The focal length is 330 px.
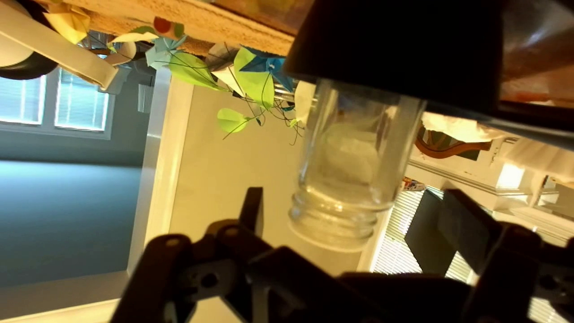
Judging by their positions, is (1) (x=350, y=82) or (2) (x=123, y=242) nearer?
(1) (x=350, y=82)

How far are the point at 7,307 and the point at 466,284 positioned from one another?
2132 mm

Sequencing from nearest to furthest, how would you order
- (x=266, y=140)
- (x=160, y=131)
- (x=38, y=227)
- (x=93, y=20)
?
(x=93, y=20)
(x=160, y=131)
(x=266, y=140)
(x=38, y=227)

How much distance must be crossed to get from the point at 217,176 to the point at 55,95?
3784 mm

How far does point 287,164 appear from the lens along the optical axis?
2008 millimetres

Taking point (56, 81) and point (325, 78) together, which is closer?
point (325, 78)

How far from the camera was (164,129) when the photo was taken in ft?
5.153

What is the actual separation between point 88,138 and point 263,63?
497.3 centimetres

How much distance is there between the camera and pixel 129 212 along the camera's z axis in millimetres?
3857

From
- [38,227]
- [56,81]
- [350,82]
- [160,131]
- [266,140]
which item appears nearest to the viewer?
[350,82]

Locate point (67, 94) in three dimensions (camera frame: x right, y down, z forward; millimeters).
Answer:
(-2950, -907, 4366)

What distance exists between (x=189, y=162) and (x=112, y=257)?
217.8 centimetres

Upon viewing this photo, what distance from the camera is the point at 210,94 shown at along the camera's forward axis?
1614mm

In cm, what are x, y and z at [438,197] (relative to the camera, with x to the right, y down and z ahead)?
(72.6, 16.7, 160.0)

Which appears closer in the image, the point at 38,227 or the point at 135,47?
the point at 135,47

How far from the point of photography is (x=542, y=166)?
0.296 meters

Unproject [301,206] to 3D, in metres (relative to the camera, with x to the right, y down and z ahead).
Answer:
(0.006, 0.021, 0.155)

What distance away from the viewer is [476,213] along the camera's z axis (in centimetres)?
13.0

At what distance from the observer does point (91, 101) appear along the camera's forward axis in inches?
177.30

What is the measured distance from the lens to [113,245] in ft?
10.988

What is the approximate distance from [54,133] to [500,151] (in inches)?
195.46

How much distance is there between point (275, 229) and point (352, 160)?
6.558ft

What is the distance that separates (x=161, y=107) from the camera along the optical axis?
1.619 meters
